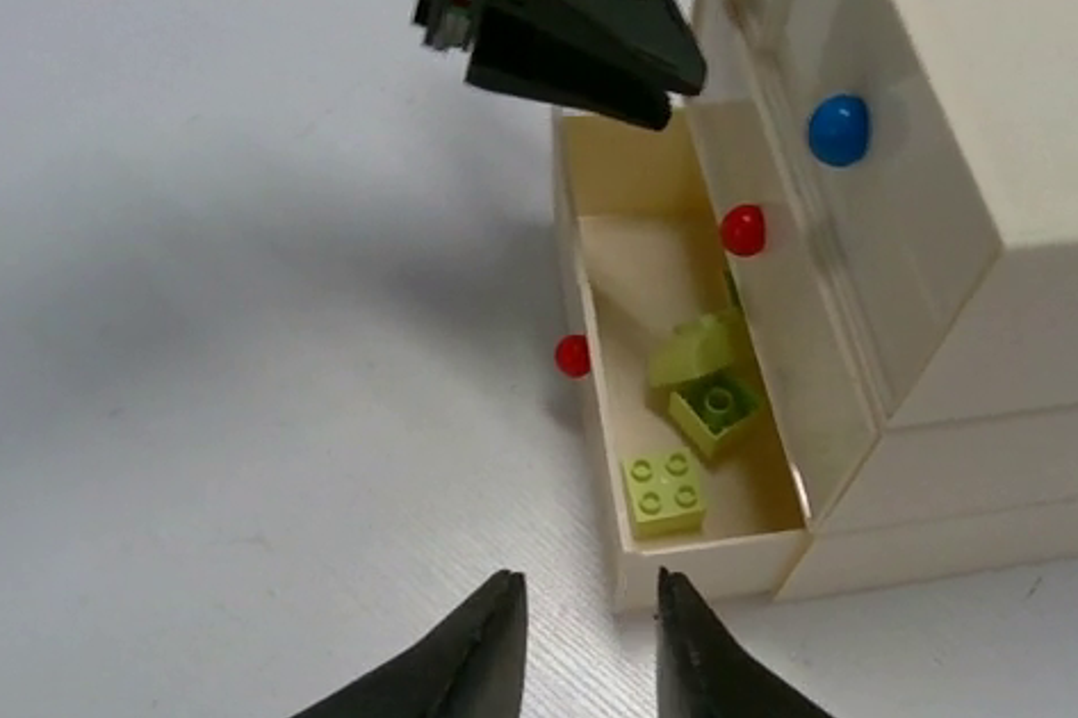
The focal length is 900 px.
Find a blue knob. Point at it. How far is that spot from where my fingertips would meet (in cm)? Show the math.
Where the fingertips would meet: pixel (589, 594), depth ≈ 14.9 cm
Blue knob: pixel (842, 128), depth ≈ 24.3 cm
Forward = object depth - fingertip depth = 24.3 - 14.9 = 9.4 cm
Right of the fingertips ≈ 6.5 cm
Down from the fingertips ≈ -11.6 cm
Distance = sqrt(forward^2 + right^2 + down^2) = sqrt(9.4^2 + 6.5^2 + (-11.6)^2) = 16.3 cm
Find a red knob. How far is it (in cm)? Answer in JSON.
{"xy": [741, 229], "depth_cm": 32.9}
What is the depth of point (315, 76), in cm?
51.9
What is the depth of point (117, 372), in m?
0.429
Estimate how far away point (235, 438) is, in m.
0.418
